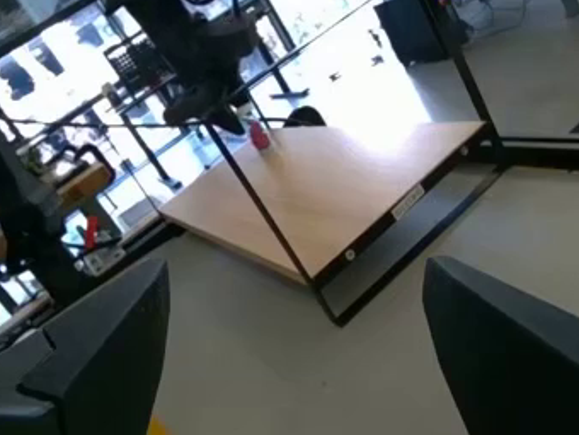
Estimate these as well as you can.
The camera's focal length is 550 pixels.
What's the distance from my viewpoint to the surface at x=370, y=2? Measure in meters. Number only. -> 2.986
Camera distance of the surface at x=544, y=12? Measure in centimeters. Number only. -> 255.4
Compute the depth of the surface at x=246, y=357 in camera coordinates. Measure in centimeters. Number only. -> 40.3
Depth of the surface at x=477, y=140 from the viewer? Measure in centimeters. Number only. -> 40.9
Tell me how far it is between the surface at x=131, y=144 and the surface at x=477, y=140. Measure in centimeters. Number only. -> 245.1
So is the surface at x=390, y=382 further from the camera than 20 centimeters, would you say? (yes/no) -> yes
